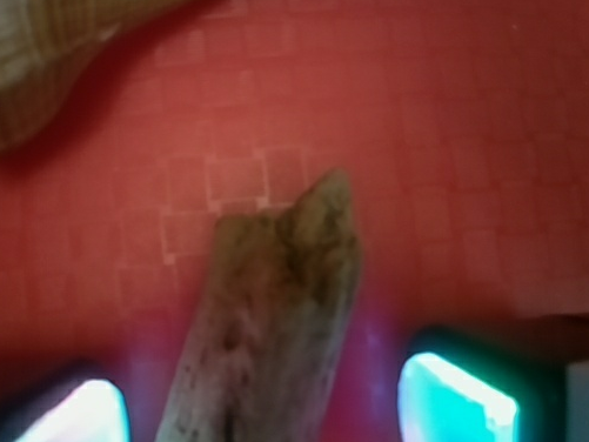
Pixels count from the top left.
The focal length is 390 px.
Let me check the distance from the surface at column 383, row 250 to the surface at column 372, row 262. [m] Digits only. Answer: 0.003
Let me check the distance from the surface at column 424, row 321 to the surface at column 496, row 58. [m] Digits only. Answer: 0.050
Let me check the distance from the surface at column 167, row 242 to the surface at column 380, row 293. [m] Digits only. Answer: 0.037
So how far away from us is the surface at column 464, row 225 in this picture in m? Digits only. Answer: 0.069
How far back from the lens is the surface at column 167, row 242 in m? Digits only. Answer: 0.064
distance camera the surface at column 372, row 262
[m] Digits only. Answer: 0.067
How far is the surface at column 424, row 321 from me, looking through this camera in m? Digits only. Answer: 0.067
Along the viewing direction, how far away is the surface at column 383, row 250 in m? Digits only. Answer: 0.067
